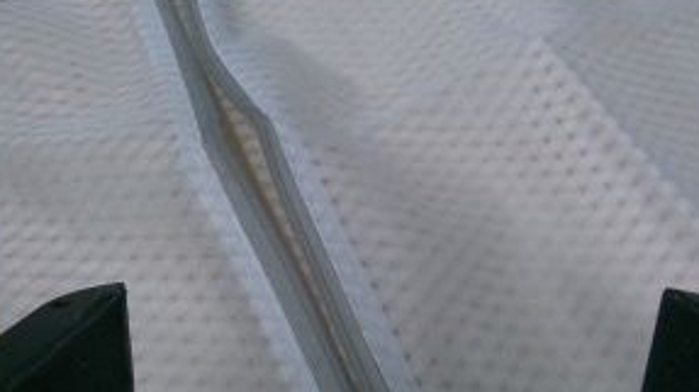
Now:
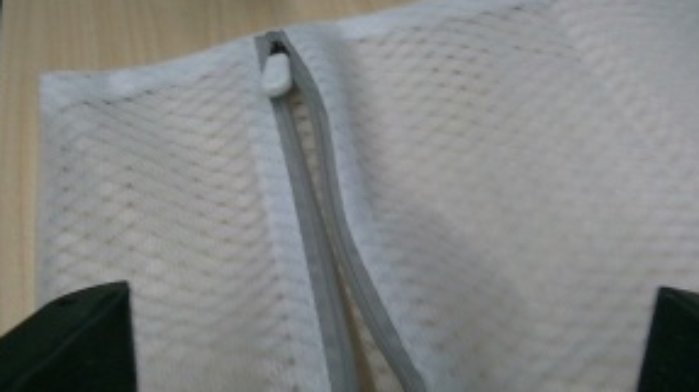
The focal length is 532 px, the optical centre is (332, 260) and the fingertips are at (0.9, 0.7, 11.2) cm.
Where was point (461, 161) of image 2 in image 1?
[306, 3]
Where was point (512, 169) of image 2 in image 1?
[348, 4]
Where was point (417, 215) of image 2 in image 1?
[273, 40]
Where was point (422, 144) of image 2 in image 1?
out of view
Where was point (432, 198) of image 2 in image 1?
[284, 30]
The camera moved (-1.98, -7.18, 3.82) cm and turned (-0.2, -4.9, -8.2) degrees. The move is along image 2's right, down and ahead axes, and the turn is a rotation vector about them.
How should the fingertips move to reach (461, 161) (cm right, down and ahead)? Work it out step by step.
Match in image 1: (306, 3)
Lens distortion: small
Without the rotation = (306, 3) rotated by (0.2, 4.9, 8.2) degrees = (389, 2)
Shift in y = 2 - 161 = -159 px
Pixels from centre = 2 - 260 = -258 px
Depth = (focal length * move down - pixels from centre * move ahead) / shift = (532 * (-7.18) - (-258) * 3.82) / (-159) = (-3819.76 - (-985.56)) / (-159) = -2834.2 / (-159) = 17.8 cm
Right of the camera = (x - centre x) * depth / focal length = (461 - 332) * 17.8 / 532 = 4.3 cm
Down from the camera = (y - centre y) * depth / focal length = (161 - 260) * 17.8 / 532 = -3.3 cm
From the fingertips = (right, down, depth) - fingertips = (4.3, -3.3, 17.8) - (0.9, 0.7, 11.2) = (3.4, -4.0, 6.6) cm
Between the fingers? no
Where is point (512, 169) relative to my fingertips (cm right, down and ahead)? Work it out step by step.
Match in image 1: (348, 4)
Lens distortion: small
Without the rotation = (348, 4) rotated by (0.2, 4.9, 8.2) degrees = (431, 8)
Shift in y = 8 - 169 = -161 px
Pixels from centre = 8 - 260 = -252 px
Depth = (focal length * move down - pixels from centre * move ahead) / shift = (532 * (-7.18) - (-252) * 3.82) / (-161) = (-3819.76 - (-962.64)) / (-161) = -2857.12 / (-161) = 17.7 cm
Right of the camera = (x - centre x) * depth / focal length = (512 - 332) * 17.7 / 532 = 6.0 cm
Down from the camera = (y - centre y) * depth / focal length = (169 - 260) * 17.7 / 532 = -3.0 cm
From the fingertips = (right, down, depth) - fingertips = (6.0, -3.0, 17.7) - (0.9, 0.7, 11.2) = (5.1, -3.7, 6.5) cm
Between the fingers? no
